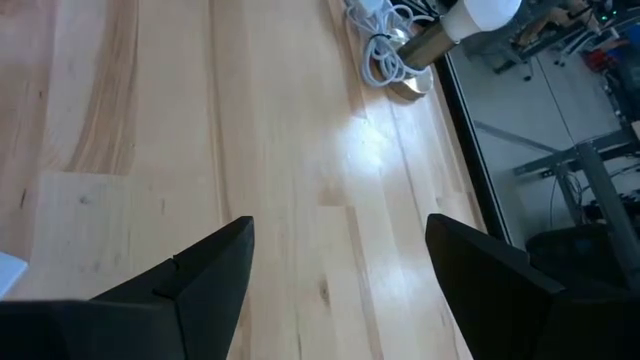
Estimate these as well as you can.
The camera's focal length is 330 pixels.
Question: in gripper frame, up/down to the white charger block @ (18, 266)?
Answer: Down: 3.0 centimetres

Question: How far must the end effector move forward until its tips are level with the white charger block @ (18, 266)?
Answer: 2.2 centimetres

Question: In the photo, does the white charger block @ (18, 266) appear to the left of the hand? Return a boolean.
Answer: True

